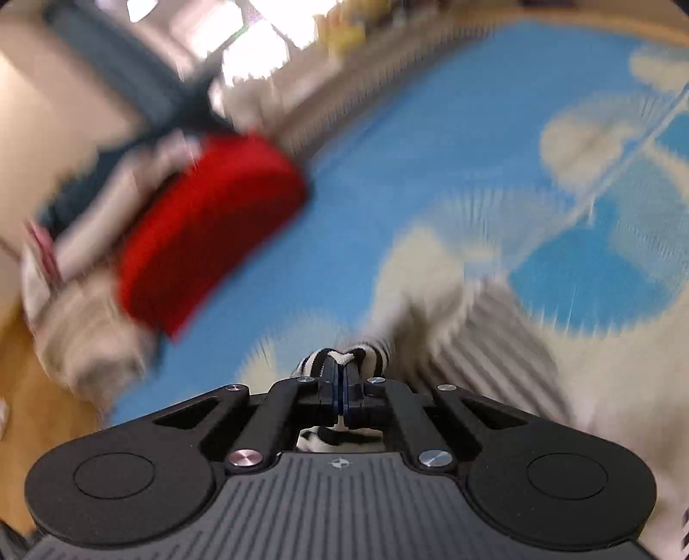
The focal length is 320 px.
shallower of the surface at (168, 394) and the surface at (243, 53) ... The surface at (168, 394)
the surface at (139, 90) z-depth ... 1.225 meters
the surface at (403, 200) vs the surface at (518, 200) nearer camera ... The surface at (518, 200)
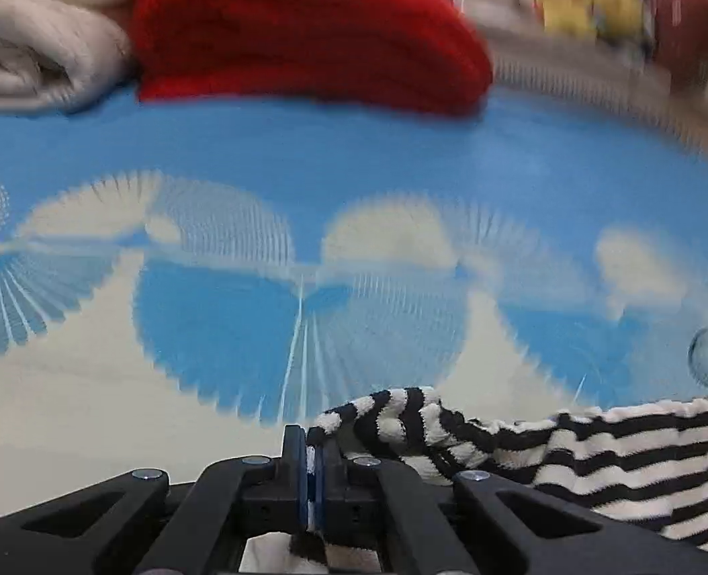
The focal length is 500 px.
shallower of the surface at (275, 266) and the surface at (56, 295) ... The surface at (56, 295)
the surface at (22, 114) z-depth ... 0.630 meters
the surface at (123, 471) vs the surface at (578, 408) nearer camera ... The surface at (123, 471)
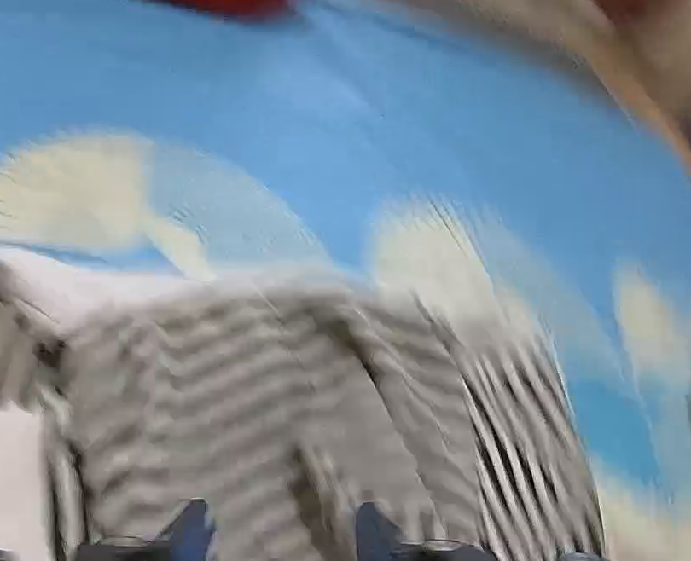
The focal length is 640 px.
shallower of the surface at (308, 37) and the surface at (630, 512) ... The surface at (630, 512)
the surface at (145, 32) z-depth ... 0.590 meters
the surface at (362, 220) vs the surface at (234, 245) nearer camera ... The surface at (234, 245)
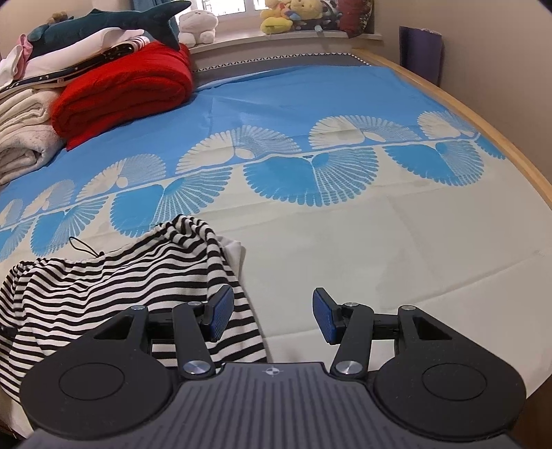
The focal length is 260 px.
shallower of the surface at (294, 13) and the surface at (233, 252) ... The surface at (233, 252)
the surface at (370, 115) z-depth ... 0.600 meters
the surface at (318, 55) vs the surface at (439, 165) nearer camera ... The surface at (439, 165)
